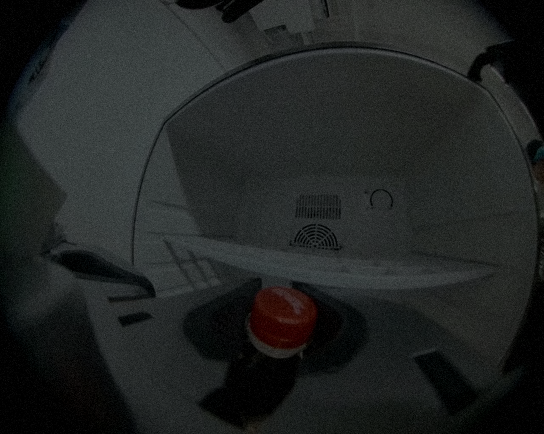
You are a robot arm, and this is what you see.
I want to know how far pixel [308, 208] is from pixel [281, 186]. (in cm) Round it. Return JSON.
{"result_cm": 8}
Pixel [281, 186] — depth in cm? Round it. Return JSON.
{"result_cm": 27}
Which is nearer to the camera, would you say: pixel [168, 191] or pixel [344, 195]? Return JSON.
{"result": "pixel [168, 191]"}
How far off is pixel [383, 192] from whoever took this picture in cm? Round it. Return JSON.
{"result_cm": 20}
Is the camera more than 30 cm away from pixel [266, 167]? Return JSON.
{"result": false}
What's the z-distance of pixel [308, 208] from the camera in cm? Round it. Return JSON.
{"result_cm": 25}
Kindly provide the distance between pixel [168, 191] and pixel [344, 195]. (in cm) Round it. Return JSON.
{"result_cm": 29}
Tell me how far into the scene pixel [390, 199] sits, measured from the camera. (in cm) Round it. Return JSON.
{"result_cm": 19}
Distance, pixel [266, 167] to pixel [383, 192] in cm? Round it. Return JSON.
{"result_cm": 23}
